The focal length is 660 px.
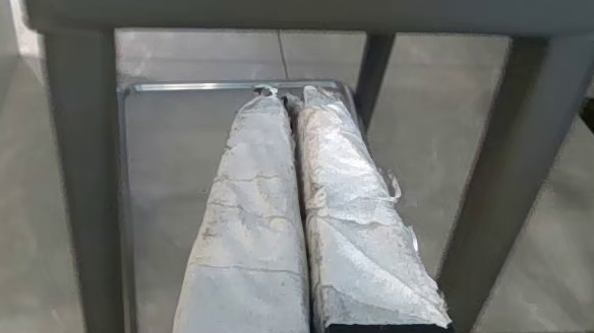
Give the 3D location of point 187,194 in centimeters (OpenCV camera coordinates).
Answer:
(-17.0, 4.2, 99.9)

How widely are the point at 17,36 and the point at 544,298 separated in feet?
3.267

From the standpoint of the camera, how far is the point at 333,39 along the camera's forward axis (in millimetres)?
1357

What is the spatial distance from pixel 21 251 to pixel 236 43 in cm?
61.3

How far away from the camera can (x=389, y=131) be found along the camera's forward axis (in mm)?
1175

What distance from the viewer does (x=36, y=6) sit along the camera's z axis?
0.354m

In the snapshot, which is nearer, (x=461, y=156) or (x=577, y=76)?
(x=577, y=76)

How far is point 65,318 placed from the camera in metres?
0.820

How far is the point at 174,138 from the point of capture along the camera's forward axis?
1083 millimetres

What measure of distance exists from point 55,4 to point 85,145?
0.351 feet

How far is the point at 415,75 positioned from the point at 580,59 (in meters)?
0.851

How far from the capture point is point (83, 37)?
376mm

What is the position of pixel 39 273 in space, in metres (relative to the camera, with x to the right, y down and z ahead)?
(-0.349, 0.145, 0.860)

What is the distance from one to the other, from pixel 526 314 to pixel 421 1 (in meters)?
0.658

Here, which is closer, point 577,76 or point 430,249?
point 577,76

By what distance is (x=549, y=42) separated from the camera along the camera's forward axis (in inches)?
17.97

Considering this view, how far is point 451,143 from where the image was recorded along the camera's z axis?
117.0 centimetres

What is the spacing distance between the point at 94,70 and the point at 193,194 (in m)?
0.616

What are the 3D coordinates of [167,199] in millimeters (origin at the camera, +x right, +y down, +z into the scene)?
(-199, 50, 986)

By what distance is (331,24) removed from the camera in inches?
15.73
